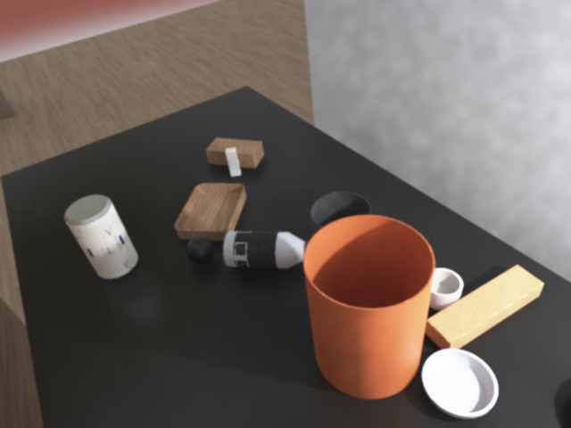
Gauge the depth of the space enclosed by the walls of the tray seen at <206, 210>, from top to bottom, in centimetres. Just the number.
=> 2.0
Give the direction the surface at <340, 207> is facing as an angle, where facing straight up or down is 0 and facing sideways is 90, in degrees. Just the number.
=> 88
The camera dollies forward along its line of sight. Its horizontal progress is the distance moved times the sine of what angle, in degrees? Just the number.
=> 50
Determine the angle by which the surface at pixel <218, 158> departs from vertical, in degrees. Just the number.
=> 0
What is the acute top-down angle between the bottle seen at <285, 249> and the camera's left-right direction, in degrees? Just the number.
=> 9
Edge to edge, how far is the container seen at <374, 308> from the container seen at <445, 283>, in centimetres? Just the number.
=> 4.1
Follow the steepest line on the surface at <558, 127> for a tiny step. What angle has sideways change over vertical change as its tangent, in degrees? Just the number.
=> 0
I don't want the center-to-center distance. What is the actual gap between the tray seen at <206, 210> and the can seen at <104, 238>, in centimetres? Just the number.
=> 7.2
